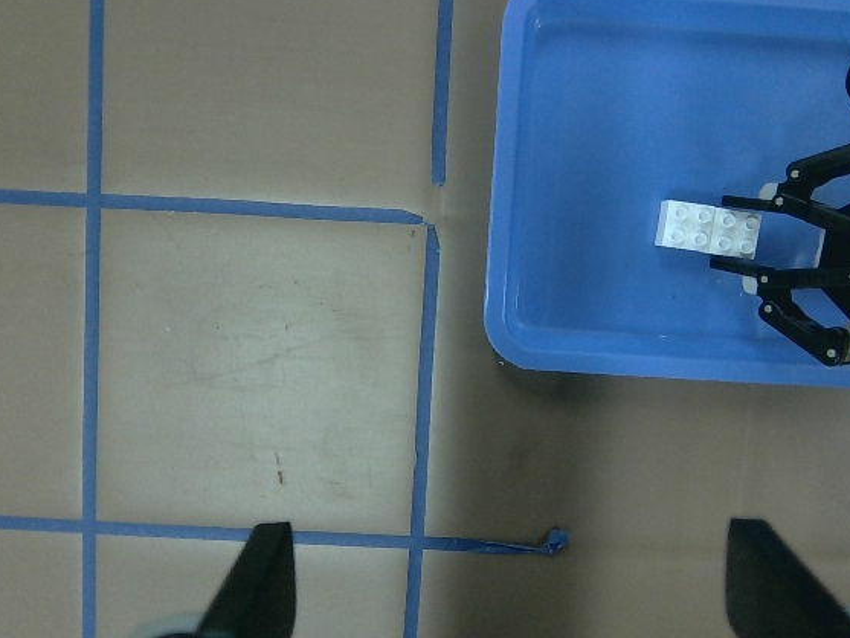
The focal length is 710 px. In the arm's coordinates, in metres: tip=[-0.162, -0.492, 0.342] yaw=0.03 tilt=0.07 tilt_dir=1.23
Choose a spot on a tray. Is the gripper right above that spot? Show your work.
Tray: pixel (649, 89)
Going straight down, the gripper lands at: (467, 333)
Offset right in the image ~ 0.131 m
Offset up in the image ~ 0.169 m
Image right, in the arm's axes = (cos(yaw), sin(yaw)) = (cos(0.03), sin(0.03)) = (1.000, 0.030)
Image up, in the arm's axes = (-sin(yaw), cos(yaw)) = (-0.030, 1.000)
Move = offset right * image right + offset up * image up = 0.131 * (1.000, 0.030) + 0.169 * (-0.030, 1.000) = (0.126, 0.173) m
Target = tip + move = (-0.162, -0.492) + (0.126, 0.173) = (-0.036, -0.319) m
Length of the move = sqrt(0.126**2 + 0.173**2) = 0.214 m
Lined up (within 0.02 m)? 0.214 >= 0.02, so no
